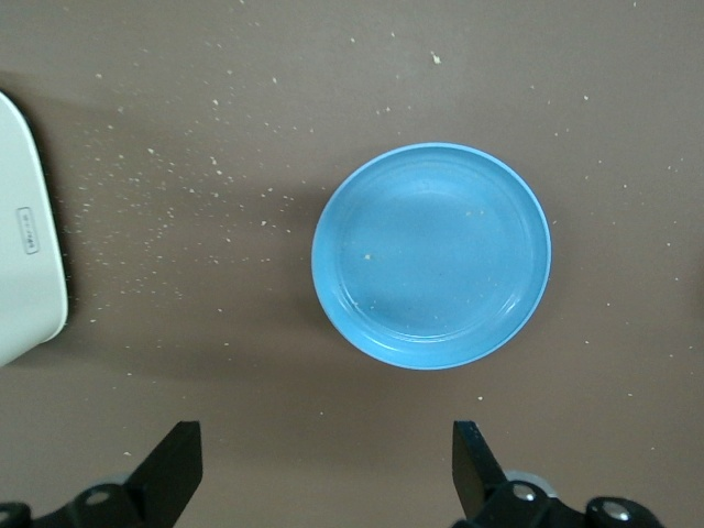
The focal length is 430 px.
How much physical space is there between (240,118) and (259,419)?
295 millimetres

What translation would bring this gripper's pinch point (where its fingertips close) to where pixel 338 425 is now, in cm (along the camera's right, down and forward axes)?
(-0.8, 9.9, 27.5)

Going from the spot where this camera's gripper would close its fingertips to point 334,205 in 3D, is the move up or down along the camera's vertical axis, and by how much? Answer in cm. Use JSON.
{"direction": "up", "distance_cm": 11.4}

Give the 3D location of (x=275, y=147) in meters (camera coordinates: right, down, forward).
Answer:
(-0.067, -0.100, 0.354)

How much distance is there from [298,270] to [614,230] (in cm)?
27.8

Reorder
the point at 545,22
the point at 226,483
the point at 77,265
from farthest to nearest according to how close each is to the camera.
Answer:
the point at 226,483 > the point at 77,265 > the point at 545,22

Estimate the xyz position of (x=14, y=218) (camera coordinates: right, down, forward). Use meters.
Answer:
(-0.263, -0.039, 0.325)

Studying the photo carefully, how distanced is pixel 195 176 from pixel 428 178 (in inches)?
7.78

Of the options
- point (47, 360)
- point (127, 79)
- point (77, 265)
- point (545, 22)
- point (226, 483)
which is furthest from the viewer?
point (226, 483)

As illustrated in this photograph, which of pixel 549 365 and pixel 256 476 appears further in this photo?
pixel 256 476

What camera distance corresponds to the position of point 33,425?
45.2 cm

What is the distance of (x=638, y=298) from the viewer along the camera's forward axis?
384mm

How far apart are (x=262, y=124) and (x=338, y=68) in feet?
0.25

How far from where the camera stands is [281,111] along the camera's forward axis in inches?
13.59

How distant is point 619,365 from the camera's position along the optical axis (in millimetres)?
406

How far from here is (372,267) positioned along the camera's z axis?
0.38 meters

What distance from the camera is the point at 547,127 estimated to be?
0.34m

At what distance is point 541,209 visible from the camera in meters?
0.36

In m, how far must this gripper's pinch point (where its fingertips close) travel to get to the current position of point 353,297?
0.22

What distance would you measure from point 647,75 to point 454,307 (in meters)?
0.24

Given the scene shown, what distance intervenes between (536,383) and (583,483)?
140mm

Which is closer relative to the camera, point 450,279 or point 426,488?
point 450,279

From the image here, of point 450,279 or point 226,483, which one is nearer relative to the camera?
point 450,279

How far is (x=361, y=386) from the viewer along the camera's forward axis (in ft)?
1.39

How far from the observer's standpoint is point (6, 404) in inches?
17.53

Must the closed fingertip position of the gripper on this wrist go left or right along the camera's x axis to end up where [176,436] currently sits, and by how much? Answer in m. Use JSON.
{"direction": "left", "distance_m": 0.048}

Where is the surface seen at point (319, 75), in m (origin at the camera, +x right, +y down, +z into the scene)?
(-0.029, -0.153, 0.336)
